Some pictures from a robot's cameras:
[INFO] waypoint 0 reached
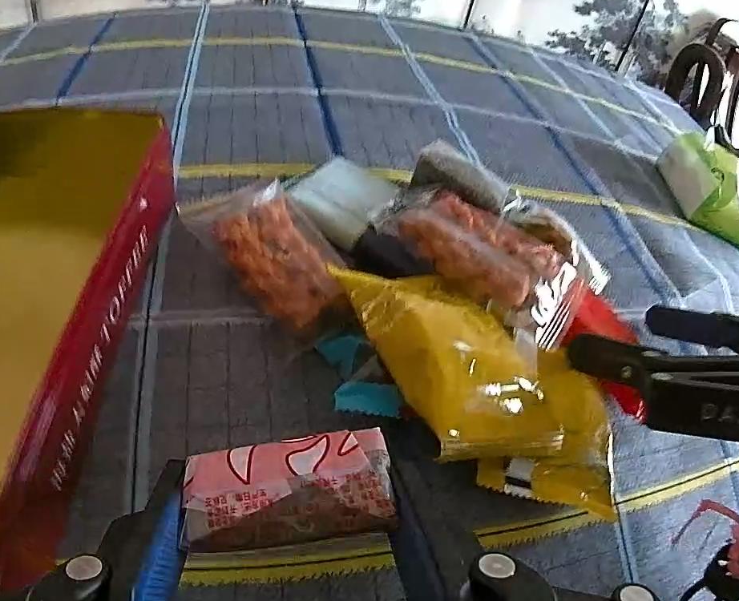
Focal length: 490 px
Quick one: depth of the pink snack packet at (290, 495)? Roughly 10.3 centimeters from the viewpoint.
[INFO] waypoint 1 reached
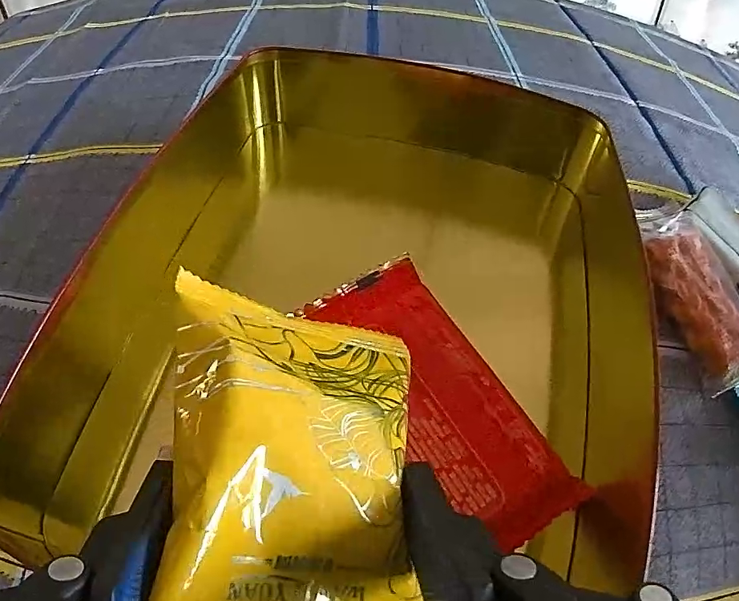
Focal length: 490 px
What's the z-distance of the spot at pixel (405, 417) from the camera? Maybe 11.6 centimeters.
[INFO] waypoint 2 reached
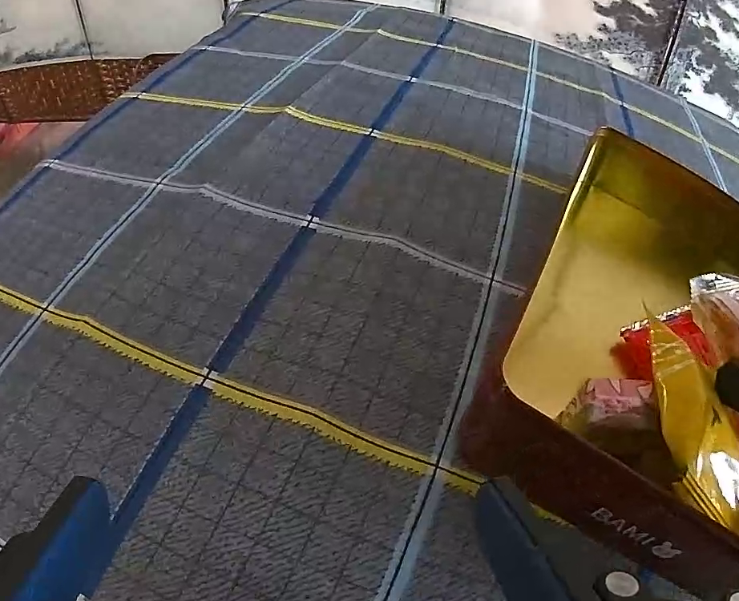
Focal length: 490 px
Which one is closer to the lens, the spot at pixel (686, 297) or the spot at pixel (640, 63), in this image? The spot at pixel (686, 297) is the nearer one.
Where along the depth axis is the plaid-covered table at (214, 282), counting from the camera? About 23.5 centimeters.
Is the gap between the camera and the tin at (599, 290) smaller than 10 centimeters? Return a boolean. False
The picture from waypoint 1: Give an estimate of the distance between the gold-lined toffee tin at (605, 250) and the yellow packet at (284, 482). Approximately 16.1 centimeters.
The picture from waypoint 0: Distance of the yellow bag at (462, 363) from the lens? The camera is 16.7 centimeters from the yellow bag at (462, 363).
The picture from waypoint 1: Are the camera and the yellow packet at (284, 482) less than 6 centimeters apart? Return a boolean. False
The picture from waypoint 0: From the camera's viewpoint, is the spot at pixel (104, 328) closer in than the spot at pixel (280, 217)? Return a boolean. True
